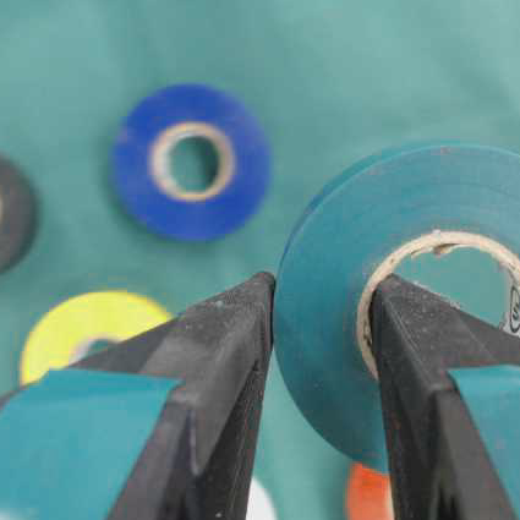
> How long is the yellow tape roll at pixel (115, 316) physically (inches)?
about 2.5 in
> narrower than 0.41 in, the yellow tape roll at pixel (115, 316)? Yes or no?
no
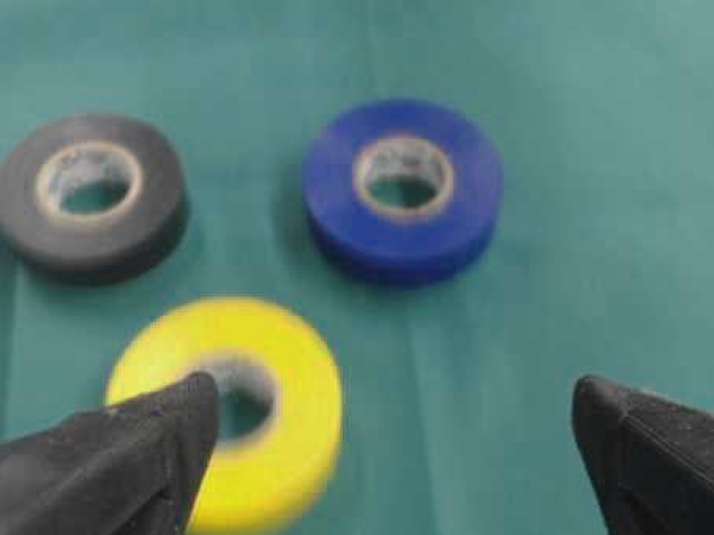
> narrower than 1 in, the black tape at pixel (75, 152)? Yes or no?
no
